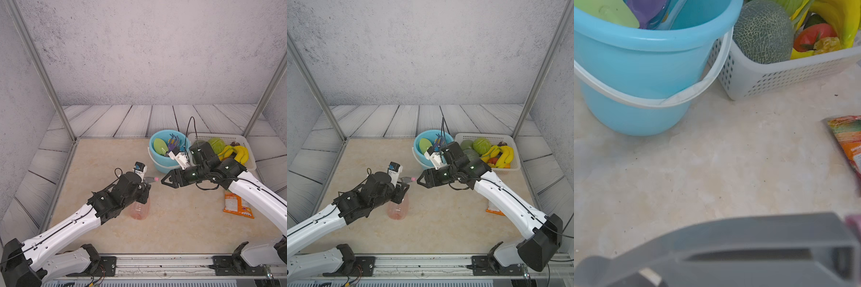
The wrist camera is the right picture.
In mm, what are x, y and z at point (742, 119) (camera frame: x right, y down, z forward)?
(38, -36, 442)

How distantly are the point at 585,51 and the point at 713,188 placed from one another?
230 millimetres

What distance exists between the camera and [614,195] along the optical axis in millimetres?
298

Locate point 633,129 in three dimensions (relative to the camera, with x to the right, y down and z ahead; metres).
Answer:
(-0.113, -0.017, 0.314)

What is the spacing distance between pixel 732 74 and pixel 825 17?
0.259 metres

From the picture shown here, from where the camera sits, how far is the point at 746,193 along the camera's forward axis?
0.369 metres

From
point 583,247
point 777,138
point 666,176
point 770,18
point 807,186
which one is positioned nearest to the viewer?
point 583,247

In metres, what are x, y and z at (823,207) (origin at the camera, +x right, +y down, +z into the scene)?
(0.155, 0.094, 0.405)

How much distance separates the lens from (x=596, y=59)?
0.213 m

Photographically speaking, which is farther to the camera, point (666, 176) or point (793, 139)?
point (793, 139)

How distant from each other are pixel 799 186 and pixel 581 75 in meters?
0.340

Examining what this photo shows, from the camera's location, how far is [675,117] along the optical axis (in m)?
0.345

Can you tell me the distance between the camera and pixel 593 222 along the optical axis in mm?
272

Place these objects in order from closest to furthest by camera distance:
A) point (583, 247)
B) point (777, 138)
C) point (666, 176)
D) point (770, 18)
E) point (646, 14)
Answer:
point (583, 247) → point (646, 14) → point (666, 176) → point (770, 18) → point (777, 138)

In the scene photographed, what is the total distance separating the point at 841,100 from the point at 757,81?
236 mm

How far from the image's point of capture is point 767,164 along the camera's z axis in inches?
16.18

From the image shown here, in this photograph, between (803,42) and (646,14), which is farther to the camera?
(803,42)

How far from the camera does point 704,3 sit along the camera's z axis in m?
0.320

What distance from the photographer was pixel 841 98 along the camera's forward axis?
559 mm

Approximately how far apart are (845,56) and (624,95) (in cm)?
35.6

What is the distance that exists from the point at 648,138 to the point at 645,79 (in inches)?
5.46

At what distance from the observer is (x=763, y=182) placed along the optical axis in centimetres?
39.1
